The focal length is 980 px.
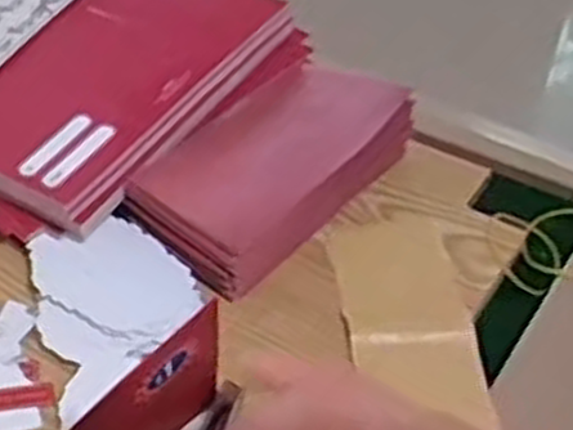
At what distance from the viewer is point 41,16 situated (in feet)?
2.23

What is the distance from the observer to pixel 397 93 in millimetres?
644

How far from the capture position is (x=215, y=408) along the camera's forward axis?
345 millimetres

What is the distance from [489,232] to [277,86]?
0.16 metres

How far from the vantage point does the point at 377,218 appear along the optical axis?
64.6 cm

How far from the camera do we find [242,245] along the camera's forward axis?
572 millimetres

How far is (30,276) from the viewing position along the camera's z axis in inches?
23.43

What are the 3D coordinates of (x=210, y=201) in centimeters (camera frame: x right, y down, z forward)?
(-4.6, -0.8, 59.0)

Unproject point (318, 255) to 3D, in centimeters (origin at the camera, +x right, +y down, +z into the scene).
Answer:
(1.8, 2.5, 62.5)

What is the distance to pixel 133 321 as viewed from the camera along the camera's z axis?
1.849 feet

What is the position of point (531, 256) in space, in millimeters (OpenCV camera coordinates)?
(146, 27, 652)

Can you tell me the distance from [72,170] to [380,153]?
18.6 cm

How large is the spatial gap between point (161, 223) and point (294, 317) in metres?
0.10

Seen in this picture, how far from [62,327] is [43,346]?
16 millimetres

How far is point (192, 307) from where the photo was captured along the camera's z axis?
58.0 cm

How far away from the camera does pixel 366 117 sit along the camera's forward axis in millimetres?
628

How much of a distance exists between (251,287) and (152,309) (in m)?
0.06
